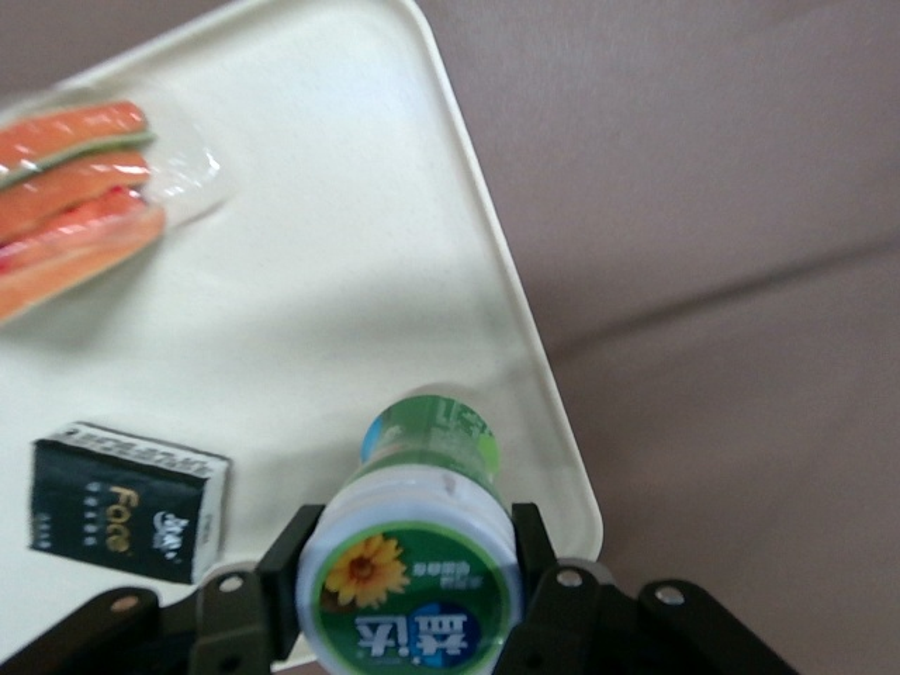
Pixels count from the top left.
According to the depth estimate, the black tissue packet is 220 millimetres from the camera.
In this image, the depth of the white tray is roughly 218 millimetres.
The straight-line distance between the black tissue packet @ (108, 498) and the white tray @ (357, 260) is 141 millimetres.
